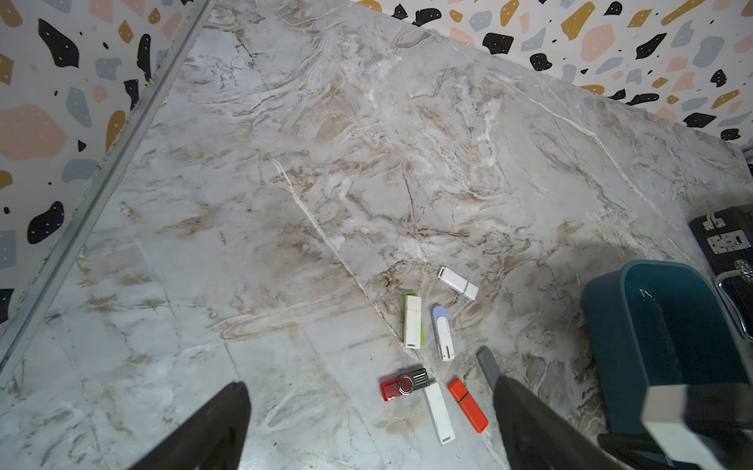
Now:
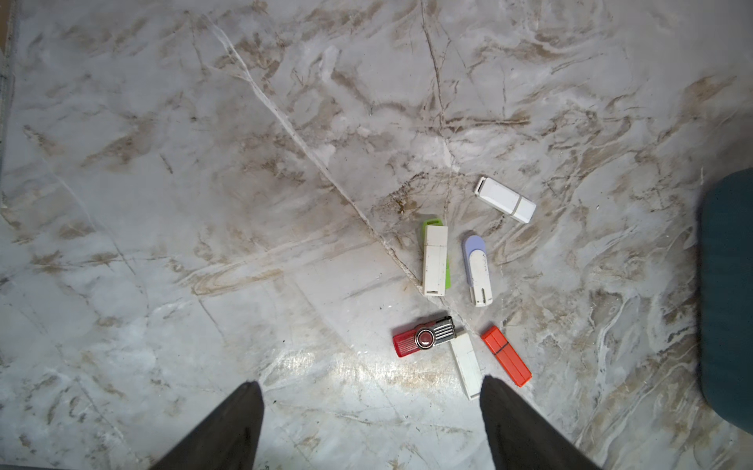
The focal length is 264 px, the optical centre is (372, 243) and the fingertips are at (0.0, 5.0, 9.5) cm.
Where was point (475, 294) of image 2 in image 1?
[442, 350]
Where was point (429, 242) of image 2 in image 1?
[409, 307]
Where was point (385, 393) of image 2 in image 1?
[372, 437]
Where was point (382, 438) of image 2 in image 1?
out of view
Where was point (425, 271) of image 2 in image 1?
[406, 329]
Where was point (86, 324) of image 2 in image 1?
[117, 360]
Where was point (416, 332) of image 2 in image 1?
[398, 379]
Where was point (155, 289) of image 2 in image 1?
[189, 332]
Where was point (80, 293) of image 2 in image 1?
[122, 331]
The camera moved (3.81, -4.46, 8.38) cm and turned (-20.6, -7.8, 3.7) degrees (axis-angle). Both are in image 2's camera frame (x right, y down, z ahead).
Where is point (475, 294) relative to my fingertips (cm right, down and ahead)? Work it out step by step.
In image 1: (442, 350)
Lens distortion: small, but non-square pixels can throw off triangulation
Estimated depth ≈ 23.0 cm
Right of the camera ≈ 9.0 cm
Down from the camera ≈ 4.2 cm
Offset = (right, down, depth) - fingertips = (9.0, 4.2, 23.0) - (0.0, 5.0, 9.5) = (9.0, -0.8, 13.5) cm
Would the fingertips close on that exact spot? no
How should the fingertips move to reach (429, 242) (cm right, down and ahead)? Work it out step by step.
In image 1: (409, 307)
Lens distortion: small, but non-square pixels can throw off triangulation
Estimated depth ≈ 21.9 cm
Right of the camera = (x - centre x) * depth / focal length = (429 - 372) * 21.9 / 264 = 4.7 cm
Down from the camera = (y - centre y) * depth / focal length = (242 - 243) * 21.9 / 264 = -0.1 cm
Offset = (right, down, depth) - fingertips = (4.7, -0.1, 21.9) - (0.0, 5.0, 9.5) = (4.7, -5.1, 12.4) cm
Would the fingertips close on that exact spot? no
